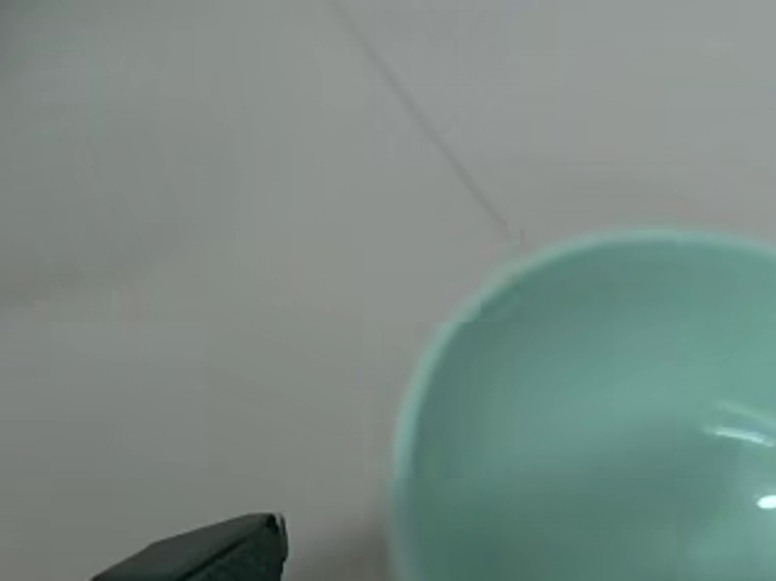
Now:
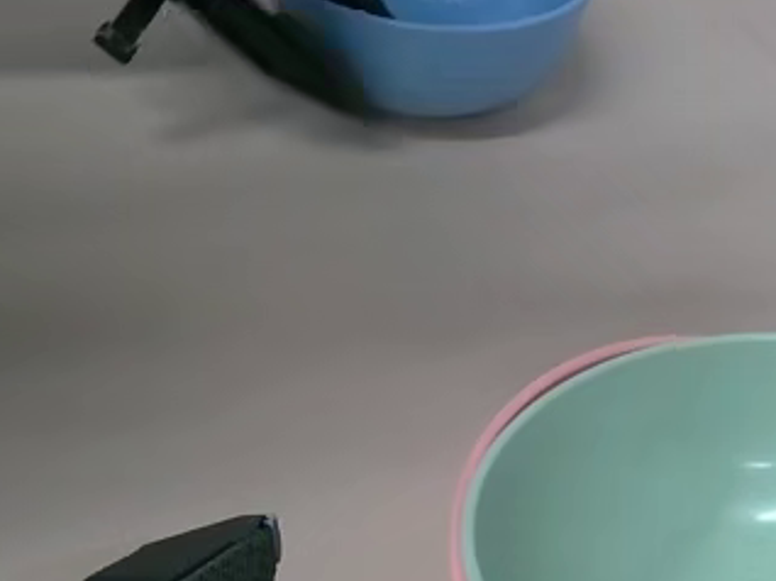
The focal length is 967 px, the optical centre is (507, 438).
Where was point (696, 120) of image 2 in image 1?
[170, 141]
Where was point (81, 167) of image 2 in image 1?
out of view
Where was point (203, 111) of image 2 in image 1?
out of view
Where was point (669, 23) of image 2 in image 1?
out of view
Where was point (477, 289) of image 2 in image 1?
out of view
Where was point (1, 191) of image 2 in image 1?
out of view
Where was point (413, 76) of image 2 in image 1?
out of view
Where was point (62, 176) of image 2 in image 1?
out of view
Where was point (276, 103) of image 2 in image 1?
out of view
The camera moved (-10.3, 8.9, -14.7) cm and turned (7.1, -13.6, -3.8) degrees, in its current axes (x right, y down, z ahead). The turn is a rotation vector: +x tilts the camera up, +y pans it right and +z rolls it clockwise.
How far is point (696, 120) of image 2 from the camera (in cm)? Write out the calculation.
Same point in image 1: (170, 141)
Lens distortion: small
With the camera's turn undone = (170, 141) rotated by (-7.1, 13.6, 3.8) degrees = (433, 267)
Disparity in x = 433 − 696 = -263 px
Pixels from centre = 433 − 507 = -74 px
Depth = (focal length × move right − pixels from centre × move ahead) / disparity = (967 × (-10.3) − (-74) × (-14.7)) / (-263) = (-9960.1 − 1087.8) / (-263) = -11047.9 / (-263) = 42.0 cm
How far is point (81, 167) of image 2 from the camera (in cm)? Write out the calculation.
Same point in image 1: out of view, so can't triangulate
Depth ≈ 34.2 cm
